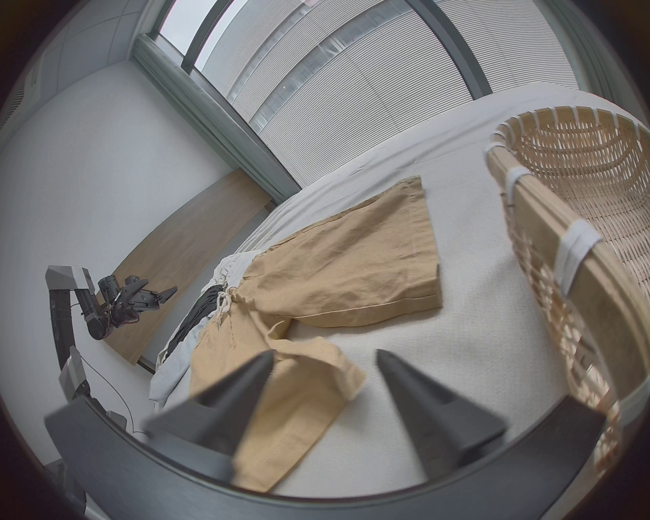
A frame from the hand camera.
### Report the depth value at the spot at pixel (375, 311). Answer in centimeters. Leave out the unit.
12.9

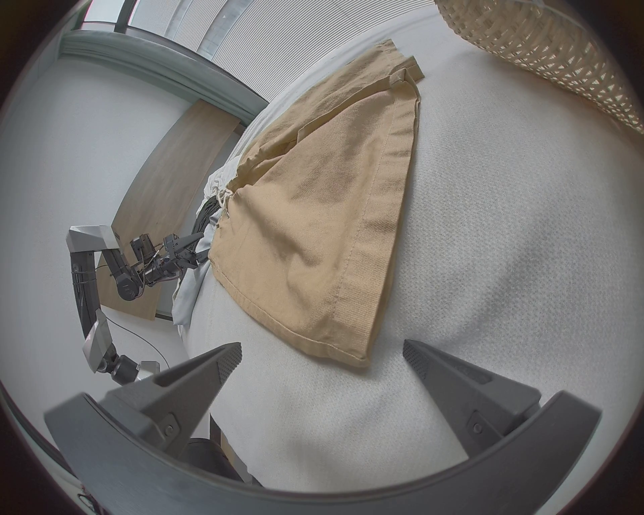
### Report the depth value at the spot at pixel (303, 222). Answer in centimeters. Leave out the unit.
14.2

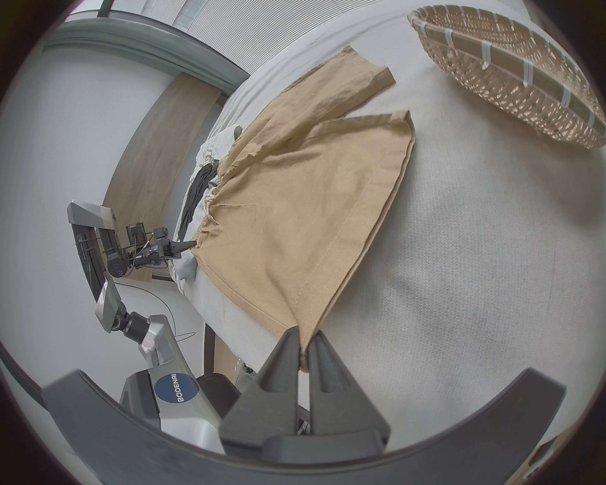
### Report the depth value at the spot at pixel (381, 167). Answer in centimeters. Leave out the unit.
13.7

